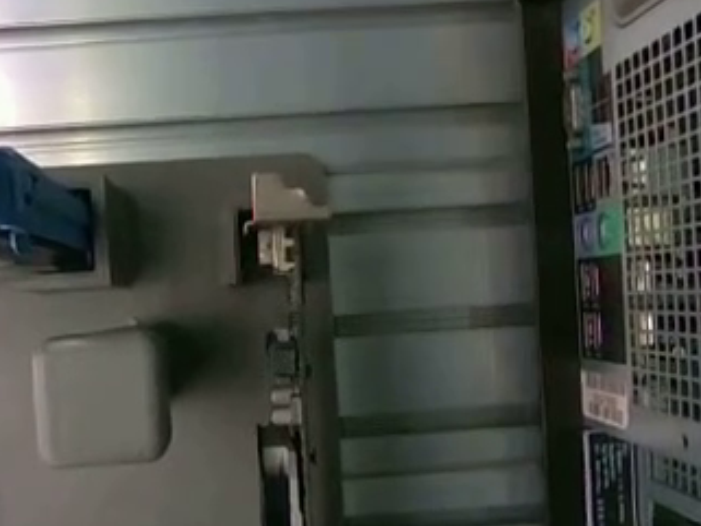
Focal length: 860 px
> what is distance of the spot at [49, 254] to the camera
Use centimetres. Number only.
24.8
> From the camera's point of view, which is nearer: the spot at [116, 293] or the spot at [654, 258]?
spot at [654, 258]
> i need the depth for the spot at [49, 422]
Use centimetres. Number only.
18.3
> How far from the camera would you say the spot at [337, 465] is? Use centimetres. Number only.
33.2
> the depth at the spot at [97, 463]? Use centimetres. Number only.
18.5
> Could you estimate how far the spot at [223, 485] is from the camera? Use centimetres. Number only.
32.5
> need distance the spot at [337, 465] to the spot at [49, 422]
Use centimetres. Number only.
16.7
